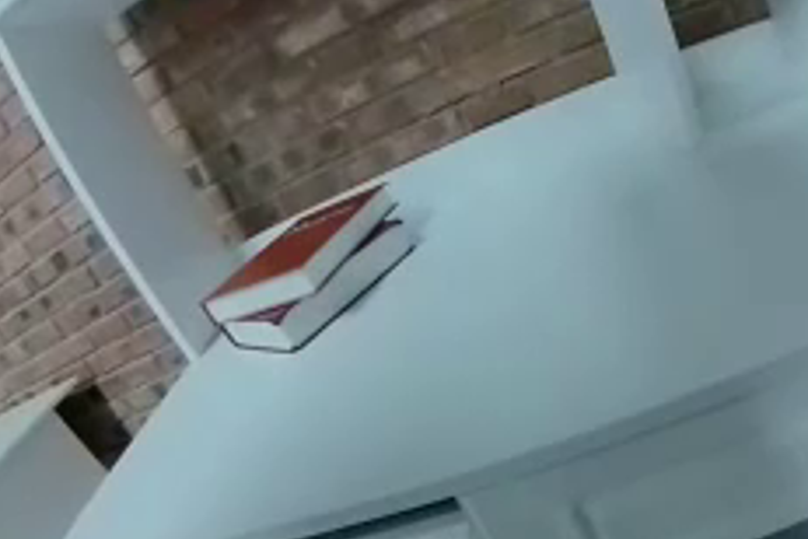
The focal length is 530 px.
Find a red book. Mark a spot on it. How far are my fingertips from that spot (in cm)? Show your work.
Where the fingertips would meet: pixel (416, 538), depth ≈ 10.7 cm
Red book: pixel (306, 250), depth ≈ 57.5 cm
Forward = object depth − fingertip depth = 57.5 − 10.7 = 46.8 cm
Right of the fingertips ≈ -15.2 cm
Down from the fingertips ≈ -9.8 cm
Distance = √(forward² + right² + down²) = √(46.8² + (-15.2)² + (-9.8)²) = 50.2 cm
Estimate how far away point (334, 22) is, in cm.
75.6
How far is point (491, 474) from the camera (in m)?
0.296
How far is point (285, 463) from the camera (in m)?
0.378
